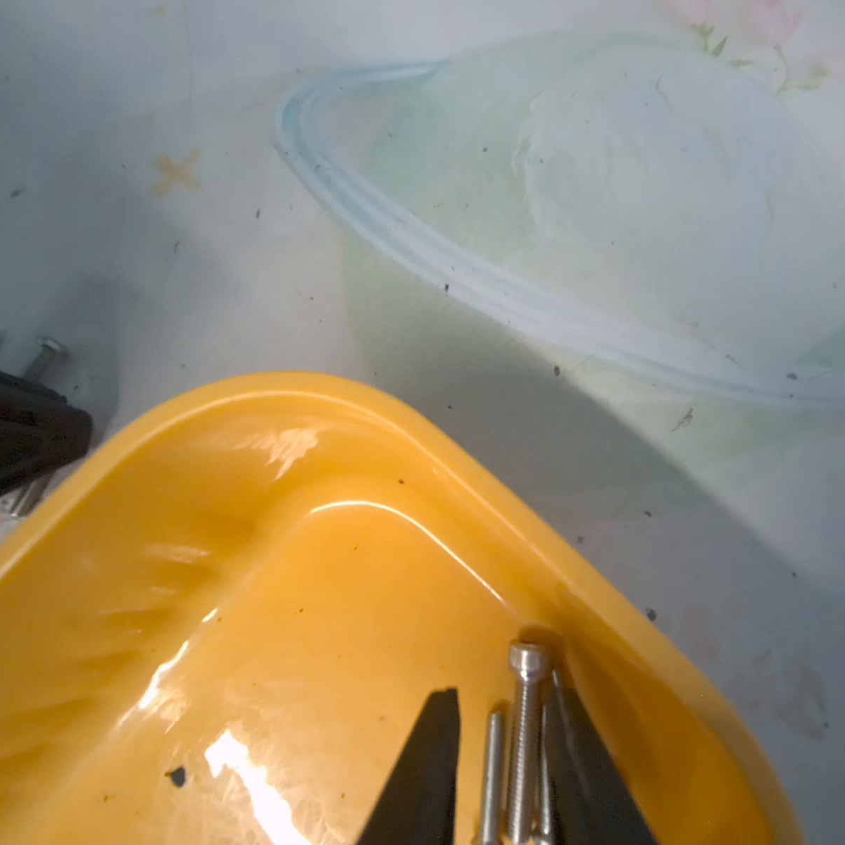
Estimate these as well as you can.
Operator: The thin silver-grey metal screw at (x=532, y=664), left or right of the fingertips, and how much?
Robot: 11 mm to the right
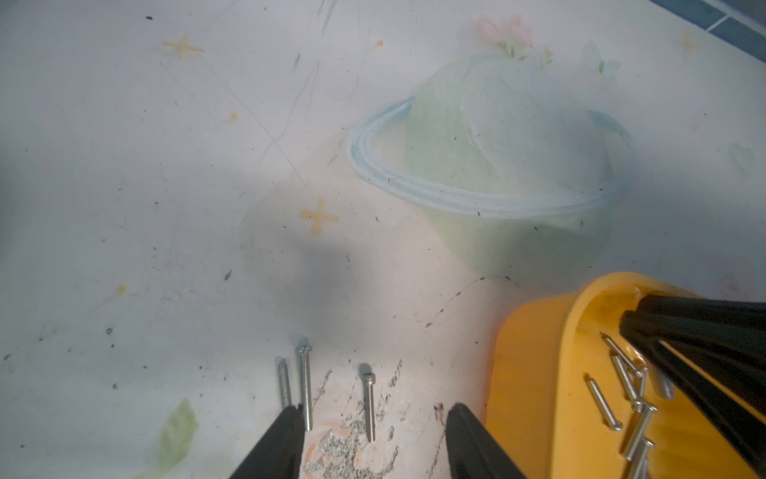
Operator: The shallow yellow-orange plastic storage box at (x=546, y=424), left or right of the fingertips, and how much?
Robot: 78 mm to the right
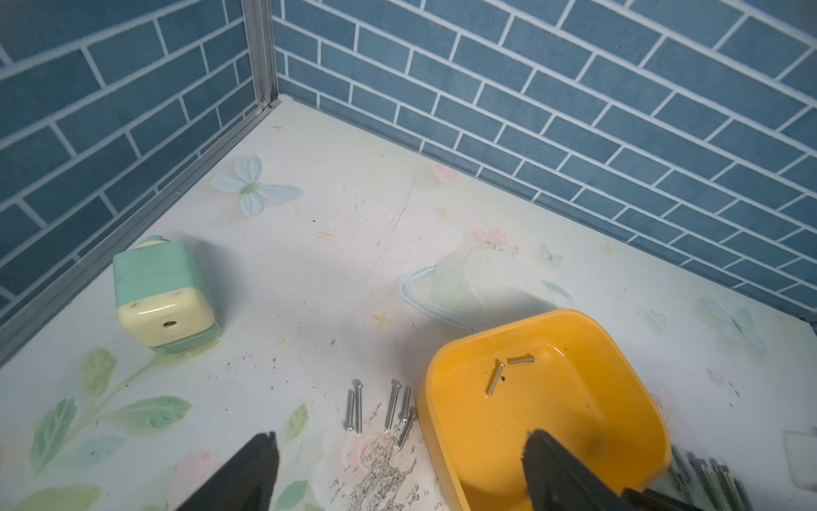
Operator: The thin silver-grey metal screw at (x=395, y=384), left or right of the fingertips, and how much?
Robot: 4 mm to the left
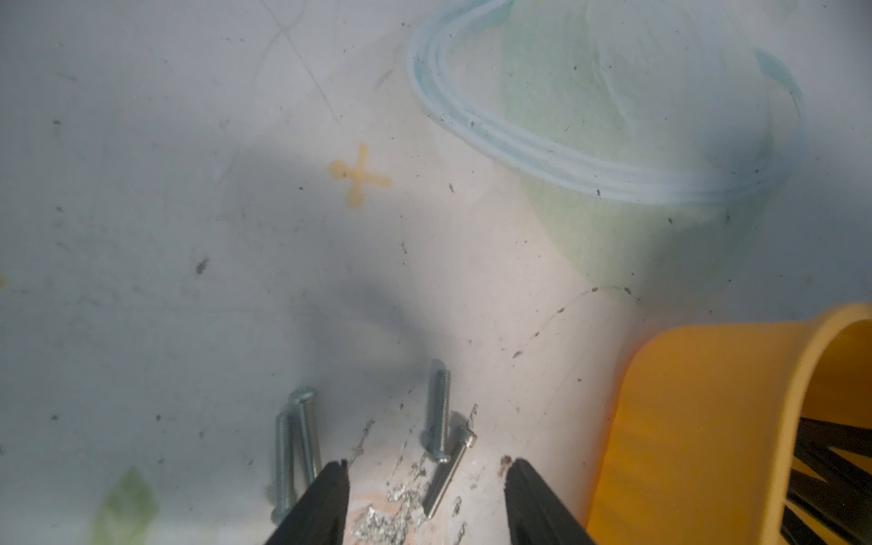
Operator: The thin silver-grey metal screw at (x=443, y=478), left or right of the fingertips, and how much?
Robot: 7 mm to the right
